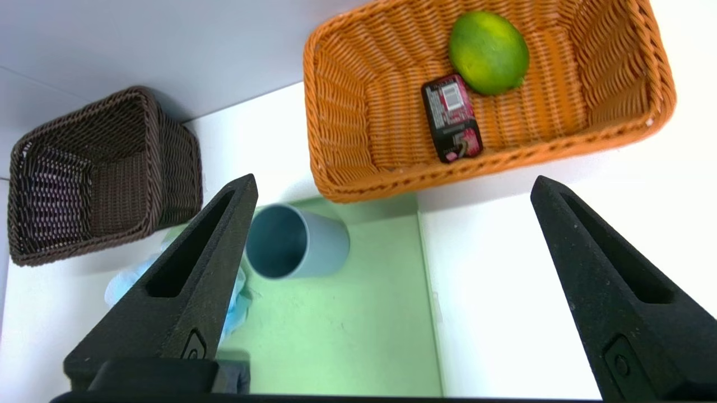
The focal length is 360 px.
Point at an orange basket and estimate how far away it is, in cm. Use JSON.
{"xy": [381, 106], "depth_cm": 42.6}
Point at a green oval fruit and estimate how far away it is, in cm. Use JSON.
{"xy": [489, 52], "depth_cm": 32.7}
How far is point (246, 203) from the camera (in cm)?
10.7
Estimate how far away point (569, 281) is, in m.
0.10
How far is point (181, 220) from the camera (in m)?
0.49
